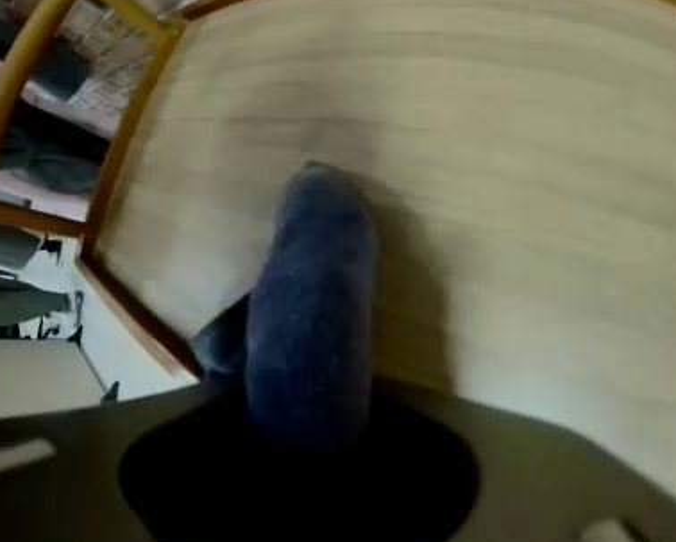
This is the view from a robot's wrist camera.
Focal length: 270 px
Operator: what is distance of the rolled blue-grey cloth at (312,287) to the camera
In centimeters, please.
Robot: Around 7.0 centimeters.
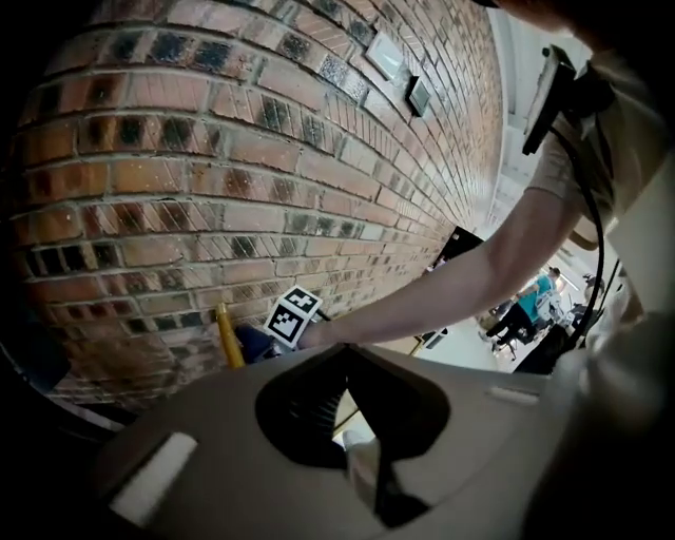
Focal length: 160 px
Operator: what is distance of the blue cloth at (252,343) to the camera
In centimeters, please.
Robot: Around 30.2 centimeters.
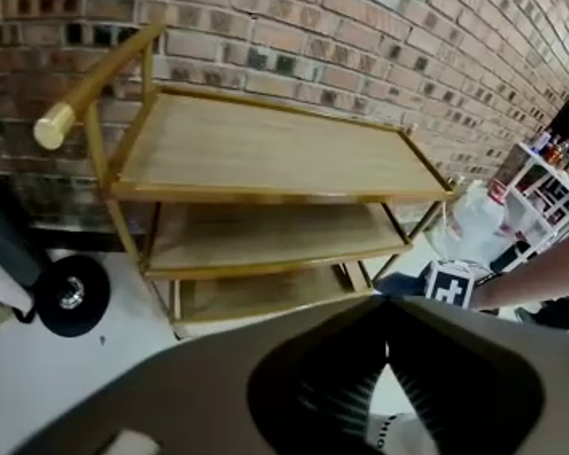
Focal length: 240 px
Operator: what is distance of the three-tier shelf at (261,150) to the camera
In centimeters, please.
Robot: Around 44.0 centimeters.
